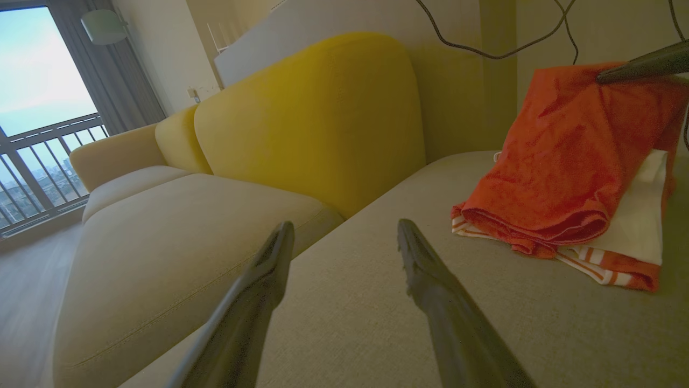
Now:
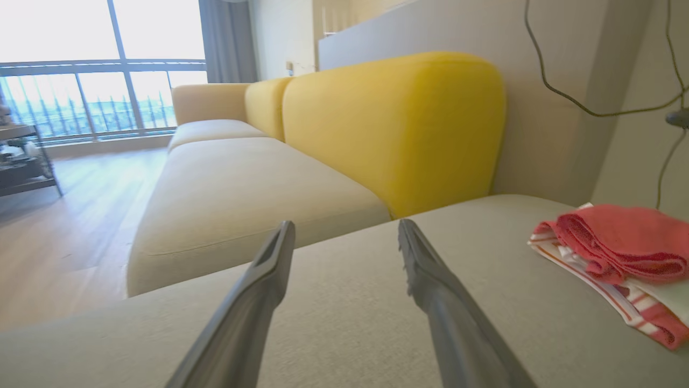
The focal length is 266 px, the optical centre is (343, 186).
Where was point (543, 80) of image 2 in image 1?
[440, 38]
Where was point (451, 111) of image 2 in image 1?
[363, 93]
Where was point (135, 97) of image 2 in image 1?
[32, 176]
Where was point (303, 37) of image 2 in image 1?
[198, 59]
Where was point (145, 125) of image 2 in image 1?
[54, 203]
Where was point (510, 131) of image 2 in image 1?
[425, 96]
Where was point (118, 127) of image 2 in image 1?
[23, 215]
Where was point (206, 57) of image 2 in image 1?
[99, 109]
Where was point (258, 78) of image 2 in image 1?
[165, 115]
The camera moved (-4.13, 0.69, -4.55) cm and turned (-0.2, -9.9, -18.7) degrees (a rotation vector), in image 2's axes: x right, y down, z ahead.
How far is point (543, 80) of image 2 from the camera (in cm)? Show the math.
In image 1: (440, 38)
Lens distortion: small
Corrected for the turn = (440, 38) rotated by (0.2, 9.9, 18.7) degrees = (545, 73)
Shift in y = 73 - 80 = -7 px, too small to triangulate
Depth: about 56.9 cm
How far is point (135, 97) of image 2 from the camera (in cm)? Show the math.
In image 1: (32, 176)
Lens distortion: too large to triangulate
Depth: about 270.9 cm
